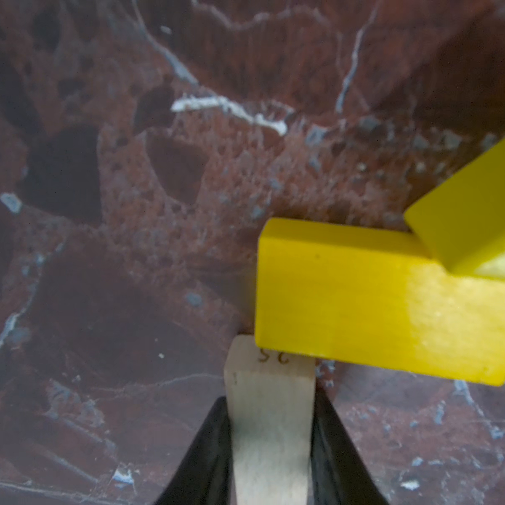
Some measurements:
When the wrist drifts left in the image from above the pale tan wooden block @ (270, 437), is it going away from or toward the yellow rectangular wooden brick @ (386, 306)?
away from
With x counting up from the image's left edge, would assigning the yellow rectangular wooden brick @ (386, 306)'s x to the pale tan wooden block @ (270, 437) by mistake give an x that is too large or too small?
too large
